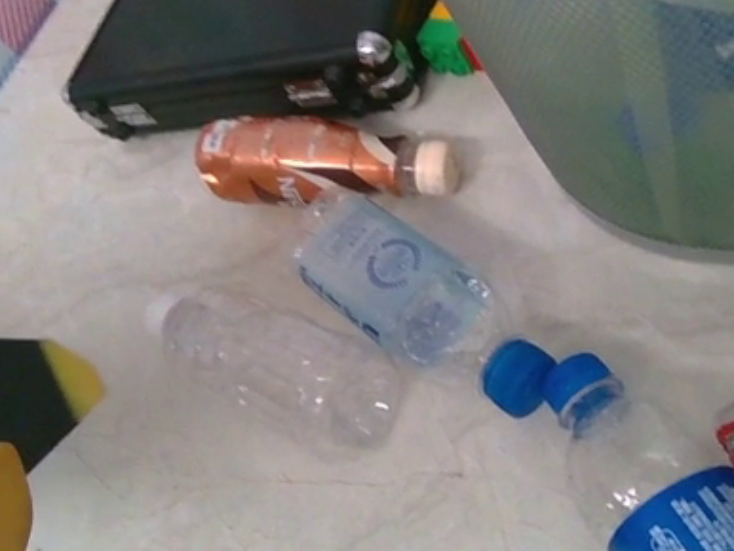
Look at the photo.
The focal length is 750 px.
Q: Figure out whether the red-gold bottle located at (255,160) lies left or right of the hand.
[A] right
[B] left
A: B
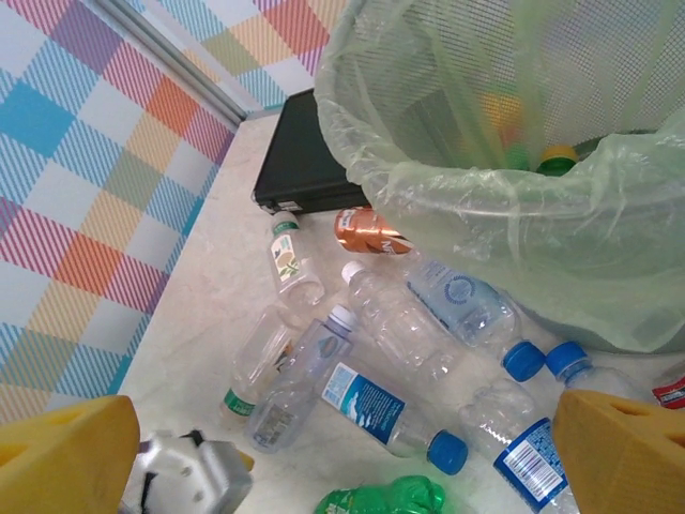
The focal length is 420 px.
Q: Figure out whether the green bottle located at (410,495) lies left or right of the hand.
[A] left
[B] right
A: B
